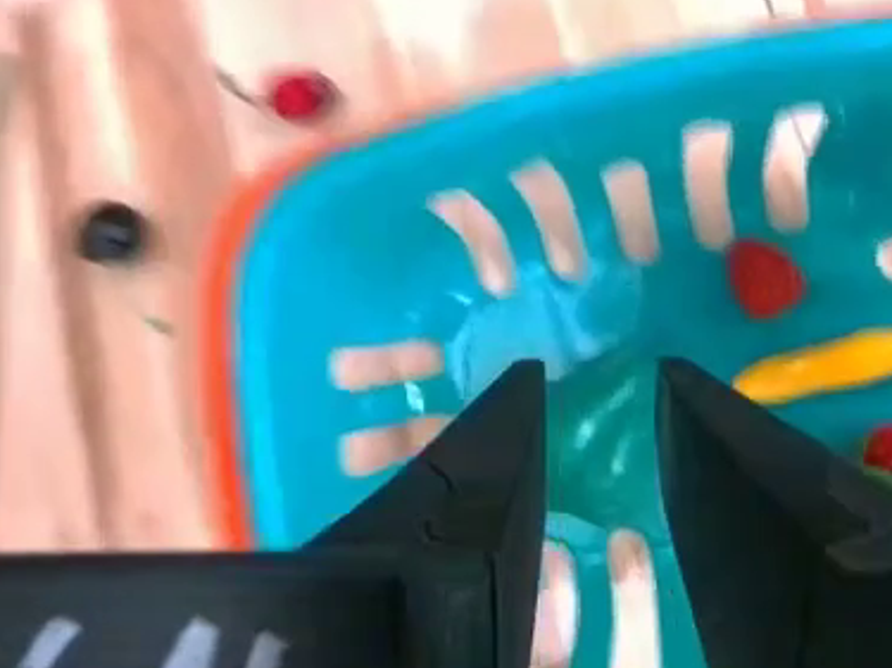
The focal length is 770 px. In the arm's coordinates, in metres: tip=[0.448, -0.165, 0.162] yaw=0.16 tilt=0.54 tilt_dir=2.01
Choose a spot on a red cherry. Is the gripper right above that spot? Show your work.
Red cherry: pixel (767, 279)
Spot straight below the gripper: (642, 387)
Offset right in the image ≈ 0.042 m
Offset up in the image ≈ 0.036 m
Image right, in the arm's axes = (cos(yaw), sin(yaw)) = (cos(0.16), sin(0.16)) = (0.987, 0.159)
Image up, in the arm's axes = (-sin(yaw), cos(yaw)) = (-0.159, 0.987)
Move = offset right × image right + offset up × image up = 0.042 × (0.987, 0.159) + 0.036 × (-0.159, 0.987) = (0.036, 0.042) m
Goal = tip + move = (0.448, -0.165) + (0.036, 0.042) = (0.484, -0.123) m
Length of the move = √(0.036² + 0.042²) = 0.055 m
Lined up (within 0.02 m)? 0.055 ≥ 0.02, so no
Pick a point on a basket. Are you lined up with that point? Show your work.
Basket: pixel (888, 146)
Spot straight below the gripper: (642, 387)
Offset right in the image ≈ 0.073 m
Offset up in the image ≈ 0.069 m
Image right, in the arm's axes = (cos(yaw), sin(yaw)) = (cos(0.16), sin(0.16)) = (0.987, 0.159)
Image up, in the arm's axes = (-sin(yaw), cos(yaw)) = (-0.159, 0.987)
Move = offset right × image right + offset up × image up = 0.073 × (0.987, 0.159) + 0.069 × (-0.159, 0.987) = (0.061, 0.080) m
Goal = tip + move = (0.448, -0.165) + (0.061, 0.080) = (0.509, -0.085) m
Length of the move = √(0.061² + 0.080²) = 0.101 m
Lined up (within 0.02 m)? 0.101 ≥ 0.02, so no
